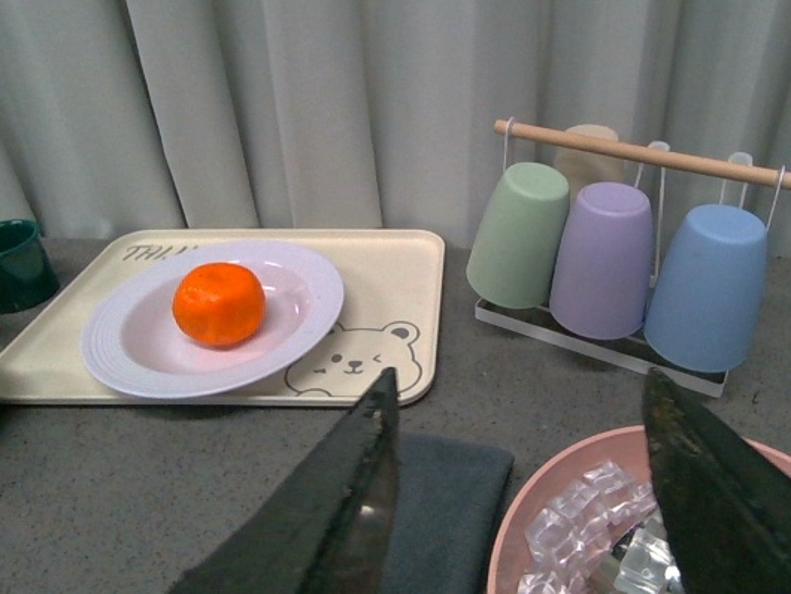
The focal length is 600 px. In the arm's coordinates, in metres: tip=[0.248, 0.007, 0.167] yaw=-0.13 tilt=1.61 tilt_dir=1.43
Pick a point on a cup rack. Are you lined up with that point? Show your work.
Cup rack: at (630, 352)
Where the gripper would land if lowered vertically: below the picture
Offset right in the picture ~ 0.131 m
Offset up in the picture ~ 0.330 m
Picture right, in the arm's axes = (cos(yaw), sin(yaw)) = (cos(-0.13), sin(-0.13)) = (0.992, -0.130)
Picture up, in the arm's axes = (-sin(yaw), cos(yaw)) = (0.130, 0.992)
Move = offset right * picture right + offset up * picture up = 0.131 * (0.992, -0.130) + 0.330 * (0.130, 0.992) = (0.173, 0.310) m
Target = tip + move = (0.248, 0.007) + (0.173, 0.310) = (0.421, 0.317) m
Distance to move = sqrt(0.173**2 + 0.310**2) = 0.355 m
Lined up (within 0.02 m)? 0.355 >= 0.02, so no
